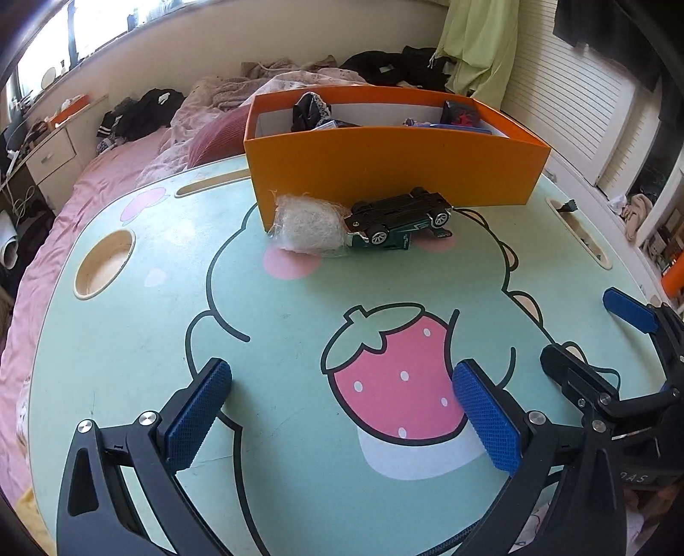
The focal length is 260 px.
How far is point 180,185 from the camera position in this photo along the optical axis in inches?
8.50

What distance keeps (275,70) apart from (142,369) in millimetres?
1226

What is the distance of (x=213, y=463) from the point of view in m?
0.087

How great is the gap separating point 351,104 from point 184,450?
0.279 m

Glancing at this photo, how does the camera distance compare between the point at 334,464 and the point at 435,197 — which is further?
the point at 435,197

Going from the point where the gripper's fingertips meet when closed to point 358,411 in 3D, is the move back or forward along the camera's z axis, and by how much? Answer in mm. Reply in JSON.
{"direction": "back", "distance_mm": 26}

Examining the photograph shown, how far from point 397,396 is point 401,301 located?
0.051 m

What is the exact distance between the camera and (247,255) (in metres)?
0.157

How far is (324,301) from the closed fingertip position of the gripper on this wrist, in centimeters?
2.9

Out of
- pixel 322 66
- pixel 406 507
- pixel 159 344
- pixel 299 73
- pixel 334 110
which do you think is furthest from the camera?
pixel 322 66

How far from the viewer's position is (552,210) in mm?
198

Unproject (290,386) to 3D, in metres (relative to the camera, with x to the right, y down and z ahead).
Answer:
(-0.022, 0.044, 0.111)

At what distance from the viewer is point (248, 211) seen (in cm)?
18.4

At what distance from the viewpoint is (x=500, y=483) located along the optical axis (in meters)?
0.078

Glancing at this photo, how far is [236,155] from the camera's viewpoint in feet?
0.803

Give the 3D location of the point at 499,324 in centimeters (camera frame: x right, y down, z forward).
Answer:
(9.2, 2.1, 12.8)

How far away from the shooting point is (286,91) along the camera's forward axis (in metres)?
0.184

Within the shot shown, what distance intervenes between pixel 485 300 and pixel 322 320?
9.6 centimetres

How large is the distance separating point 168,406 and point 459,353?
0.130 m

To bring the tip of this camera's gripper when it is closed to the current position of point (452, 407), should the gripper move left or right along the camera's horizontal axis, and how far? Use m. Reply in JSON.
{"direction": "right", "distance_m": 0.052}

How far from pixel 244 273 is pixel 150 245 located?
9.8 centimetres

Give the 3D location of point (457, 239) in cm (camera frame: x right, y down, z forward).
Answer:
(8.2, -3.3, 16.7)

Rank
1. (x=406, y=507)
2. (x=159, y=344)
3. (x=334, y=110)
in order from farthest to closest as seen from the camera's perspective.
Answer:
(x=334, y=110)
(x=159, y=344)
(x=406, y=507)

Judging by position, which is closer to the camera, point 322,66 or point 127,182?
point 127,182

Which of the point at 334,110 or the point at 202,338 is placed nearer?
the point at 202,338

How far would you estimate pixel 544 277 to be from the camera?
0.485 feet

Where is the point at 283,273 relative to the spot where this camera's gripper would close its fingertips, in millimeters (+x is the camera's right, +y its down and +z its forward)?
(-32, -43, 18)
